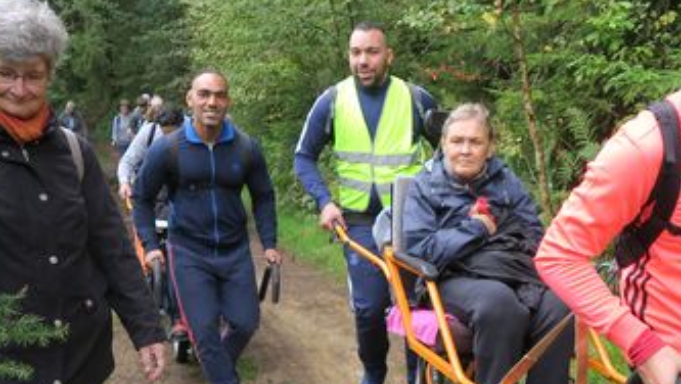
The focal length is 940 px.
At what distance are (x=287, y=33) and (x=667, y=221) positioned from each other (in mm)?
11672

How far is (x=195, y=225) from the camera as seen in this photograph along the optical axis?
21.5 ft

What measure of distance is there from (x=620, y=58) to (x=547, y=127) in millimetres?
1323

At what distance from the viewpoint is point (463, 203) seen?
16.0 feet

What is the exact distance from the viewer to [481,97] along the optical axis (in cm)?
1155

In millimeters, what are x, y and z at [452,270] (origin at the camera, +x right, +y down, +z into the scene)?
(570, 398, 4712)

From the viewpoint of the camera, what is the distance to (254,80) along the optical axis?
587 inches

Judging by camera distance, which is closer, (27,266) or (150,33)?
(27,266)

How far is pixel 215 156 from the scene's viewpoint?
6534mm

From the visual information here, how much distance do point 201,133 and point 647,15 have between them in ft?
14.1

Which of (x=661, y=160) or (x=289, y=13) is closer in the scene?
(x=661, y=160)

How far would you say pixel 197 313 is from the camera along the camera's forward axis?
6.47 meters

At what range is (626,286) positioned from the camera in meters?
2.92

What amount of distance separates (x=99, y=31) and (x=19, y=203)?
1049 inches

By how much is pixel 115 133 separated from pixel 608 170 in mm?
21179

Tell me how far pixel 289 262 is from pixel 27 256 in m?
8.60

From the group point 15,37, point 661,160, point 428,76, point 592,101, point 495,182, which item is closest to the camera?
point 661,160

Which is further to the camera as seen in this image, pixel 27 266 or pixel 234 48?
pixel 234 48

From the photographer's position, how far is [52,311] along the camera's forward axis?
3491mm

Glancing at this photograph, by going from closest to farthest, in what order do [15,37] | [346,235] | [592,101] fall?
[15,37] < [346,235] < [592,101]

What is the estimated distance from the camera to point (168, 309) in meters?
8.23

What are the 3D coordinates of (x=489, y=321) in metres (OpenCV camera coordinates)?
(0.69, 0.60, 4.28)

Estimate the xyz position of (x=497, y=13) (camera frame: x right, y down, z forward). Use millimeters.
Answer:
(1255, -1423, 7466)
